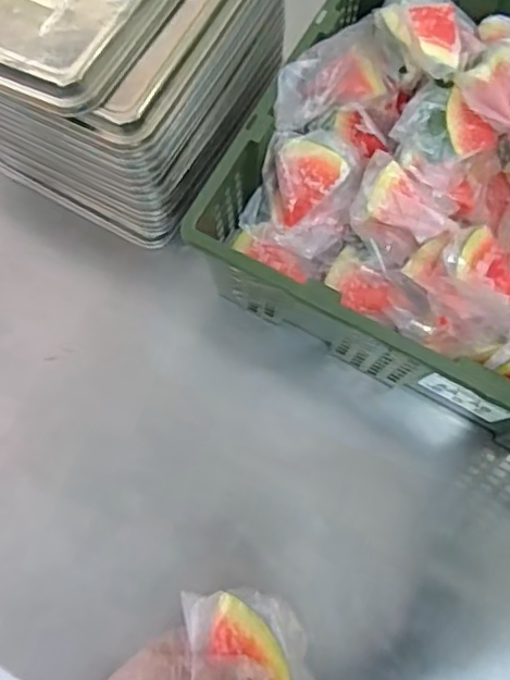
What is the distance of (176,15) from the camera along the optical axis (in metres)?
0.558

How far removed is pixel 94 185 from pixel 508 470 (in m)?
0.490

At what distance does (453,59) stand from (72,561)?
0.566 m

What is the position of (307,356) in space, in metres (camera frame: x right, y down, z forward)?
(0.053, 0.015, 0.695)

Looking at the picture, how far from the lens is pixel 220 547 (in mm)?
641

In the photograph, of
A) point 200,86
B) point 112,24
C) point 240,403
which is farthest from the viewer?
point 240,403

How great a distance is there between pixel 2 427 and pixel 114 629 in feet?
0.704

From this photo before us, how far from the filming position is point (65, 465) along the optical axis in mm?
656

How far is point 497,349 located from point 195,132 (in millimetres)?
334

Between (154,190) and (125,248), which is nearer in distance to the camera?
(154,190)

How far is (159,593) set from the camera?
62.8 cm

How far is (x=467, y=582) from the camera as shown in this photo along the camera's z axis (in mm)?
640

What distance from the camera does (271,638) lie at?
1.699 ft

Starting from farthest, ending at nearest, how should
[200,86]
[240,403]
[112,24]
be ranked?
[240,403] → [200,86] → [112,24]

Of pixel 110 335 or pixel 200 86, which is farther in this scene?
pixel 110 335

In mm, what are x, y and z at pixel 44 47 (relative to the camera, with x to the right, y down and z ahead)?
(-173, -240, 530)

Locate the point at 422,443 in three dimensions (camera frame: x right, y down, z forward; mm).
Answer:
(161, 97, 667)

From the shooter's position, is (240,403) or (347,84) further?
(240,403)

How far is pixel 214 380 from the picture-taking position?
68.0 centimetres

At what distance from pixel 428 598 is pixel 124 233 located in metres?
0.458

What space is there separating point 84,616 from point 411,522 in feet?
1.001

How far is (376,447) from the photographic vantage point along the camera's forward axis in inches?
26.14

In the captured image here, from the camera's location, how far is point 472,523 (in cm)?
65.0
